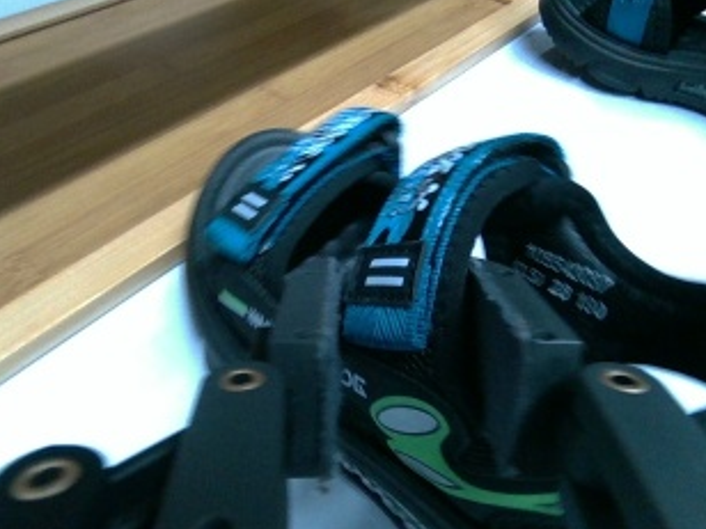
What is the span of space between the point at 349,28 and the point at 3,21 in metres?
0.212

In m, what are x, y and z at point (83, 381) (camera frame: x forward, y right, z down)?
(0.164, -0.089, 0.038)

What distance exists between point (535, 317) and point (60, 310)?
158 millimetres

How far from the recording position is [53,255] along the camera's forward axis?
19.0 cm

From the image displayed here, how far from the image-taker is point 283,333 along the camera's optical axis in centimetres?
7.5

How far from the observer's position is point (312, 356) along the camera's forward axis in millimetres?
72

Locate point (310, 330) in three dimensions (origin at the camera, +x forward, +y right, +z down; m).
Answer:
(0.074, -0.006, 0.010)

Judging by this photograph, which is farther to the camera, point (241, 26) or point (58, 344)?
point (241, 26)

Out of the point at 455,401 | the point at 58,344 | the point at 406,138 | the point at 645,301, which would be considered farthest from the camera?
the point at 406,138

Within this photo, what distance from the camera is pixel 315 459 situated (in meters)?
0.074

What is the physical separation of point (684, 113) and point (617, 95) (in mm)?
36

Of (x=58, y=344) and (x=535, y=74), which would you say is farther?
(x=535, y=74)

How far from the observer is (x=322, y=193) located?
16.0 cm

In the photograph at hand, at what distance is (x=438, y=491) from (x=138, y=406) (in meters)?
0.105

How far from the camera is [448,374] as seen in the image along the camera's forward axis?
9.1 cm

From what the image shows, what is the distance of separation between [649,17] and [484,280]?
0.244m

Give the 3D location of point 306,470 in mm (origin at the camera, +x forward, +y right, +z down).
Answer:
(74, -7, 31)

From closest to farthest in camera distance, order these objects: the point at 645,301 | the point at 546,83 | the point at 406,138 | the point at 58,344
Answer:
the point at 645,301
the point at 58,344
the point at 406,138
the point at 546,83

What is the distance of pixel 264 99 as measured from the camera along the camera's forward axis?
26.0 cm

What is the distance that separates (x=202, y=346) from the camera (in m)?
0.173

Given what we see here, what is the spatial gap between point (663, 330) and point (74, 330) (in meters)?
0.185

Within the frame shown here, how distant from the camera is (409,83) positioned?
263mm

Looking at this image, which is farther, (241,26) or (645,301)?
(241,26)
